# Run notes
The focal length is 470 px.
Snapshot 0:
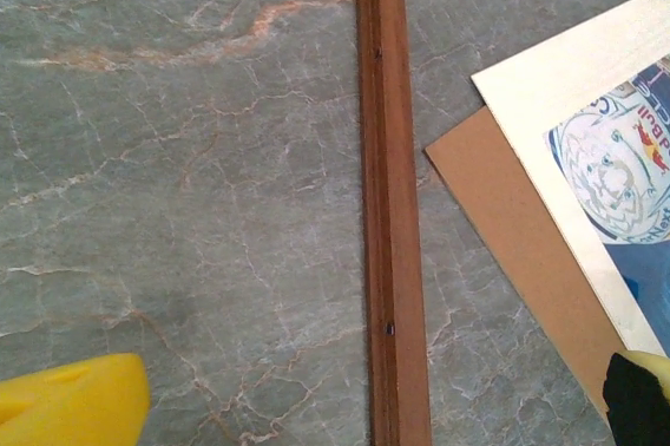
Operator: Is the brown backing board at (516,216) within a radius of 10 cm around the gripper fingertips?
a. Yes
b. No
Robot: b. No
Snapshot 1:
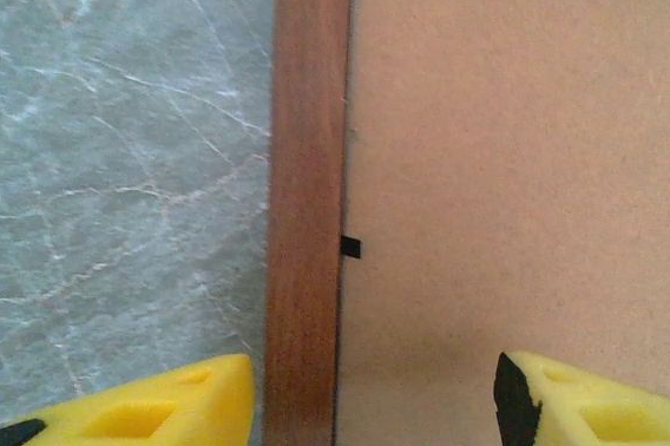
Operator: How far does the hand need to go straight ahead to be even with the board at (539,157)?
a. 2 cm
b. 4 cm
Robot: b. 4 cm
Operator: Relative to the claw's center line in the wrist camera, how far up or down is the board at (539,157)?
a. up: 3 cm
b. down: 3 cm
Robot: a. up: 3 cm
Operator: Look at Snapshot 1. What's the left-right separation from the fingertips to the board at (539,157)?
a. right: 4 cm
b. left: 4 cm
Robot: a. right: 4 cm
